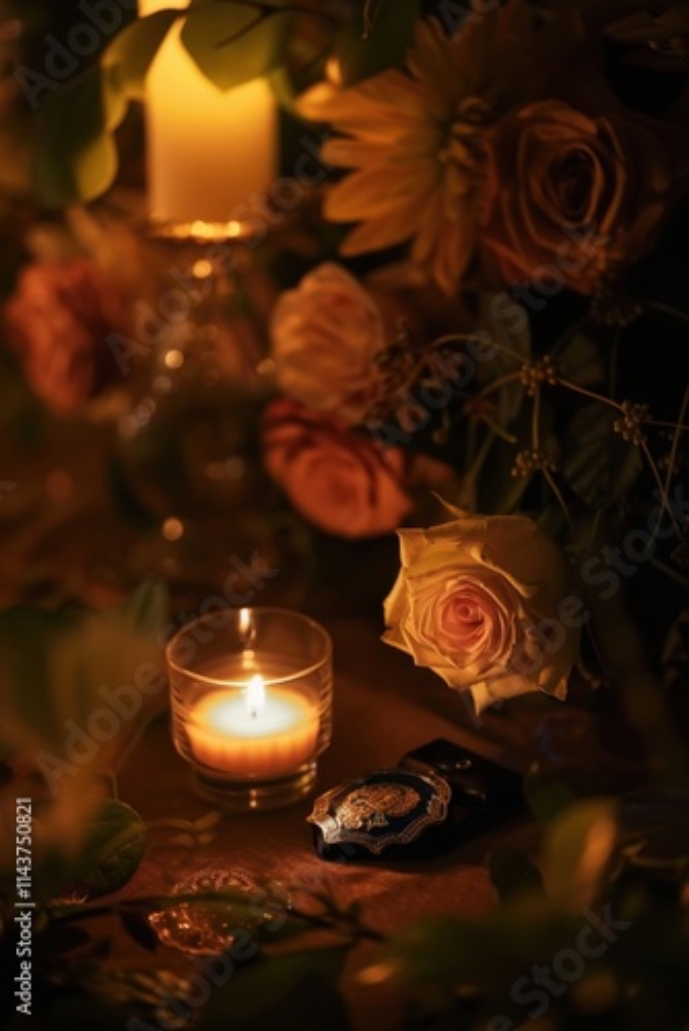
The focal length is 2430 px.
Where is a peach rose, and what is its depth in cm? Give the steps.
Position in the image: (485, 607)
Edge pixels: (399, 535), (568, 673)
Apparent span = sqrt((568 - 399)**2 + (673 - 535)**2) = 218 px
Actual span ~ 7.6 cm
Distance from the camera = focal length * actual span / apparent span = 2430 * 7.6 / 218 = 84.7 cm
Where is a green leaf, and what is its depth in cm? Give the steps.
Position in the image: (93, 116)
Edge pixels: (44, 203), (161, 11)
Apparent span = sqrt((161 - 44)**2 + (203 - 11)**2) = 225 px
Actual span ~ 8.8 cm
Distance from the camera = focal length * actual span / apparent span = 2430 * 8.8 / 225 = 95.0 cm
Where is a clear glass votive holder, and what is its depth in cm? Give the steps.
Position in the image: (252, 704)
Edge pixels: (248, 609), (254, 809)
Apparent span = sqrt((254 - 248)**2 + (809 - 609)**2) = 200 px
Actual span ~ 7.2 cm
Distance from the camera = focal length * actual span / apparent span = 2430 * 7.2 / 200 = 87.5 cm
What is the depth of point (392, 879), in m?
0.818
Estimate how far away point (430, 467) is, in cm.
98.6
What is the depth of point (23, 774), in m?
0.867
